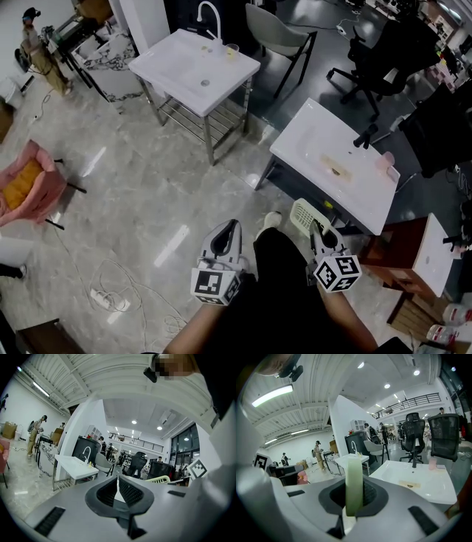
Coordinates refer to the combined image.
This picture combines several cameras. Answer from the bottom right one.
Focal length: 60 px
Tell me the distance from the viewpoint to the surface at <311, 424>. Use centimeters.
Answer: I'd estimate 276 cm.
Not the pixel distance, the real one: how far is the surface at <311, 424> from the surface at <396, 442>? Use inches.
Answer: 233 in or so.
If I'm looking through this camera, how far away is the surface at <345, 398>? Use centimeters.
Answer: 268 cm.
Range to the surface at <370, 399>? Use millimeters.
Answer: 5125 mm.
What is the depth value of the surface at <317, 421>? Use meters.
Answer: Around 2.91 m.
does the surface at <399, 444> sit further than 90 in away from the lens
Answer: Yep
